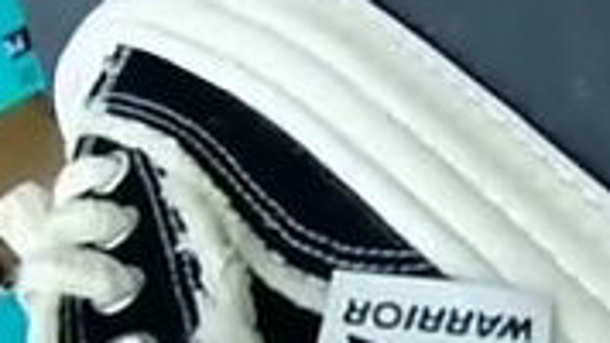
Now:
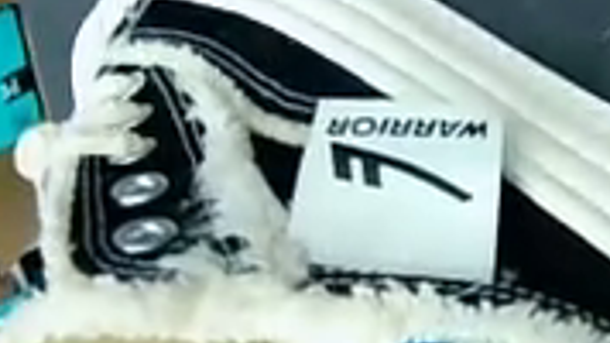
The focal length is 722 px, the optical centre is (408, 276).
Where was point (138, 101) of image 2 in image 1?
[122, 201]
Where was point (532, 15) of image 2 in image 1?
[585, 100]
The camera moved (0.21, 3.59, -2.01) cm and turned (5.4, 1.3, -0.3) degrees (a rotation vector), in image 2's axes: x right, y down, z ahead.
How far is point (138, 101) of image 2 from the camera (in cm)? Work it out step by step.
Match in image 1: (122, 201)
Lens distortion: too large to triangulate
Depth ≈ 16.0 cm
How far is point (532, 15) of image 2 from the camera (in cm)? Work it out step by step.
Match in image 1: (585, 100)
Lens distortion: too large to triangulate
Depth ≈ 14.4 cm
